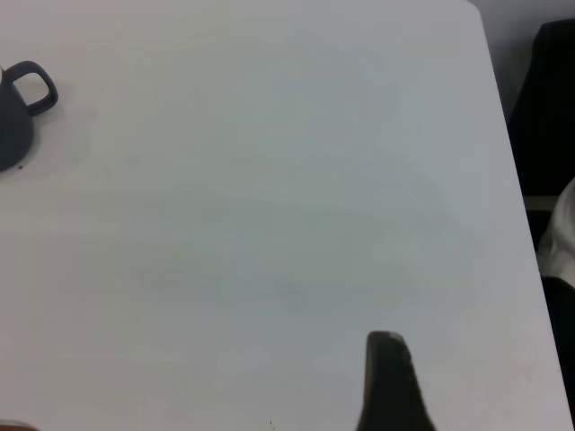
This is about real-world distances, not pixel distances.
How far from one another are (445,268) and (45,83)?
458mm

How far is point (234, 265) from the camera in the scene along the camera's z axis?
505 millimetres

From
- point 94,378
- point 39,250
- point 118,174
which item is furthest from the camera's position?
point 118,174

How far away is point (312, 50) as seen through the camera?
65.3cm

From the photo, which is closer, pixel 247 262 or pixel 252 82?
pixel 247 262

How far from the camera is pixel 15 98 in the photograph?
1.681 feet

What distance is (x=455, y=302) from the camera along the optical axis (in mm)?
498

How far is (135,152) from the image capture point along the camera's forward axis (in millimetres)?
563

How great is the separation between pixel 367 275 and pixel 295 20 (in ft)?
1.146

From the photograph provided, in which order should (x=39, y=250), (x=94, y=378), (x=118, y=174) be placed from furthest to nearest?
1. (x=118, y=174)
2. (x=39, y=250)
3. (x=94, y=378)

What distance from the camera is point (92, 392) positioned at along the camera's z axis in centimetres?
44.1

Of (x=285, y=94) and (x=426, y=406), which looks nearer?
(x=426, y=406)

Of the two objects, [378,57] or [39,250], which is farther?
[378,57]

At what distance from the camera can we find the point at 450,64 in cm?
65.4

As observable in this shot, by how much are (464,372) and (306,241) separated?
0.179m

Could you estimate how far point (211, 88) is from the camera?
2.012 feet

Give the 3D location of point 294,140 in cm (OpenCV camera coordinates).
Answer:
(1.2, -8.5, 58.3)

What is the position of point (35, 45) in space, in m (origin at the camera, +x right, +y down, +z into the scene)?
(-0.282, -0.200, 0.631)

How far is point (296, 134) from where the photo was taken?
0.587 m

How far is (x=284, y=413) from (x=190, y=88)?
0.363 m

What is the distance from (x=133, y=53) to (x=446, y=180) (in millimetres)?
379

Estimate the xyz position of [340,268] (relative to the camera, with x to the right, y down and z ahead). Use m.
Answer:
(0.054, 0.045, 0.509)

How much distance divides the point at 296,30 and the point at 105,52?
0.743 feet
